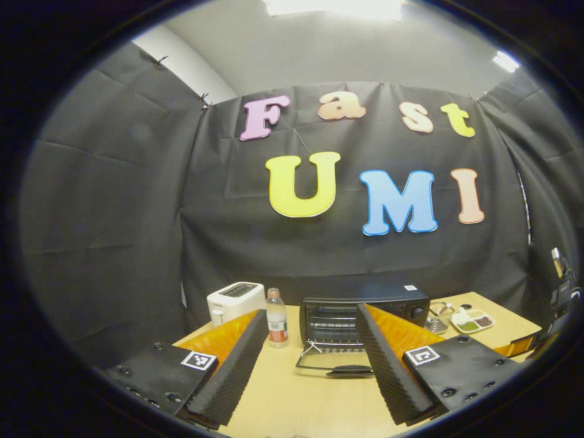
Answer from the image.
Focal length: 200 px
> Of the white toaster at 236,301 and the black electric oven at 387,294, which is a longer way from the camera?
Farther: the white toaster
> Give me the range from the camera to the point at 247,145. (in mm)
It's roughly 976 millimeters from the lens.
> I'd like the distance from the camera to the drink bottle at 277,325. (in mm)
470 millimeters from the camera.
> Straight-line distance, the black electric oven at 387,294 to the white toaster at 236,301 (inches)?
Roughly 17.1 inches in a straight line.
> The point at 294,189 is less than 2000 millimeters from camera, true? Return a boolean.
true
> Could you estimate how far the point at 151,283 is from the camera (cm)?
About 66.4 centimeters from the camera.
